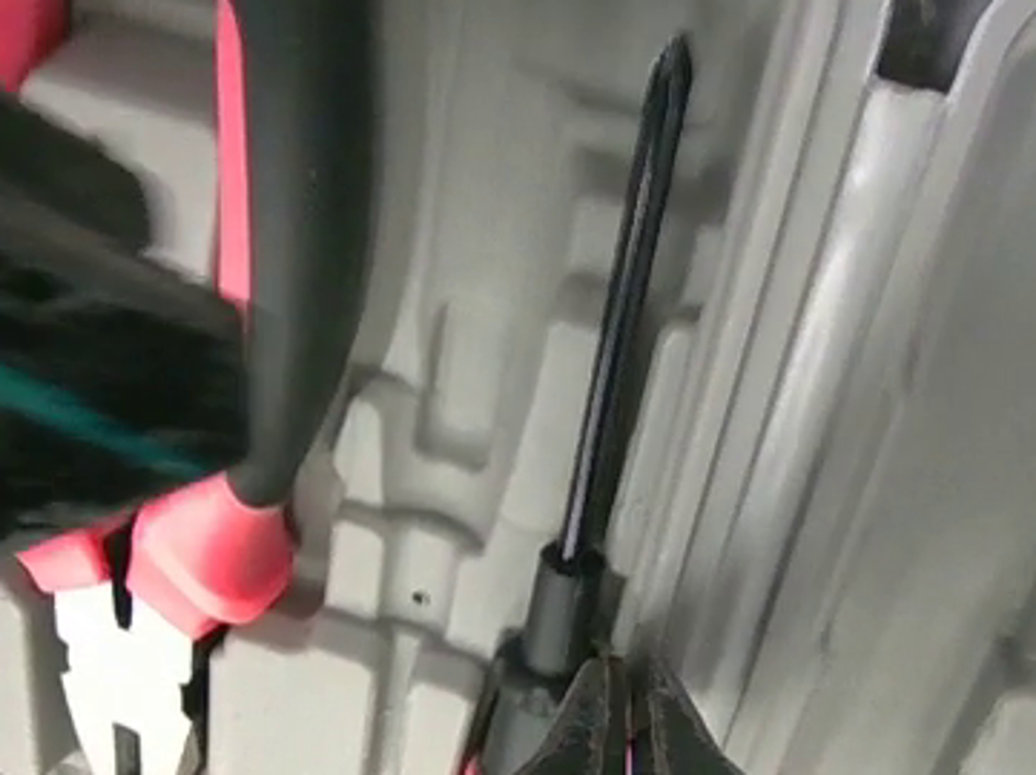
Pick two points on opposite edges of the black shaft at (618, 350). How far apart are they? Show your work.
True span ≈ 6.5 cm
Opposite edges: (578, 560), (680, 36)
Span in pixels = √((680 - 578)² + (560 - 36)²) = 534 px
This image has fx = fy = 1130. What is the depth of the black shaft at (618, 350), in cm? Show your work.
Distance from the camera = focal length · true span / span in pixels = 1130 · 6.5 / 534 = 13.8 cm
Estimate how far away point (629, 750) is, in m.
0.115
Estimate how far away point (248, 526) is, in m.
0.157
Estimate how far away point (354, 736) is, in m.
0.176
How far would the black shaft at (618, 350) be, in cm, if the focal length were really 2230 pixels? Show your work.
Distance from the camera = focal length · true span / span in pixels = 2230 · 6.5 / 534 = 27.1 cm
